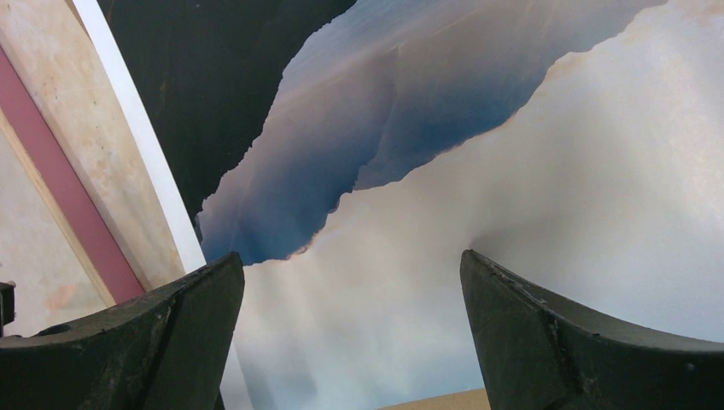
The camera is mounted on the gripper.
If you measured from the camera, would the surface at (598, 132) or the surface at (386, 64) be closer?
the surface at (598, 132)
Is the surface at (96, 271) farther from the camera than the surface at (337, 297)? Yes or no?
yes
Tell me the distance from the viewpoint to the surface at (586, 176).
4.9 in
